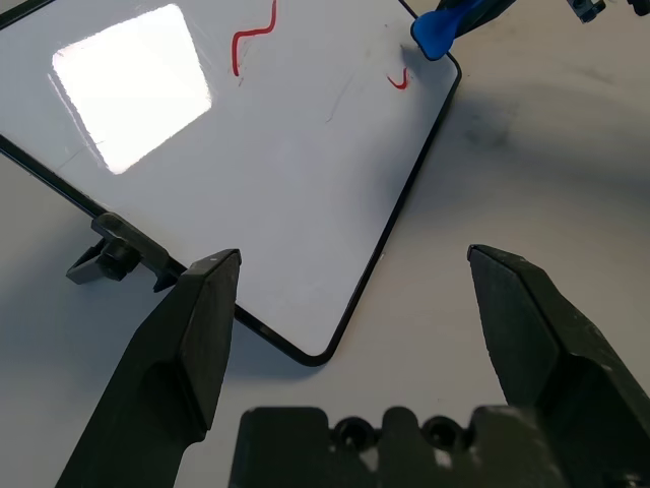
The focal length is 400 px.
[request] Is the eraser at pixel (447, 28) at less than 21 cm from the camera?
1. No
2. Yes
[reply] 2. Yes
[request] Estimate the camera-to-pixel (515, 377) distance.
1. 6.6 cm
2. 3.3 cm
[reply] 1. 6.6 cm
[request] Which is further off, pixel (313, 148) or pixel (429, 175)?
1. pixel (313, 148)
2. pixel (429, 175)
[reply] 2. pixel (429, 175)
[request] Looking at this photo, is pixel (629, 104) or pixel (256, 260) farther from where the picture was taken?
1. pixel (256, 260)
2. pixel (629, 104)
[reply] 2. pixel (629, 104)
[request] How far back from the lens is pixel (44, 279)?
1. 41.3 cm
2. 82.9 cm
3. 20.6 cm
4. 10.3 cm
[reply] 4. 10.3 cm
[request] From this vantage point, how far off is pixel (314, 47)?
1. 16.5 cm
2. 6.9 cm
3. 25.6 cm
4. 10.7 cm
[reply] 4. 10.7 cm
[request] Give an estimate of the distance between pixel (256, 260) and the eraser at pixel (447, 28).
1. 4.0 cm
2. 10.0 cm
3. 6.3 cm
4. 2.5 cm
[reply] 2. 10.0 cm
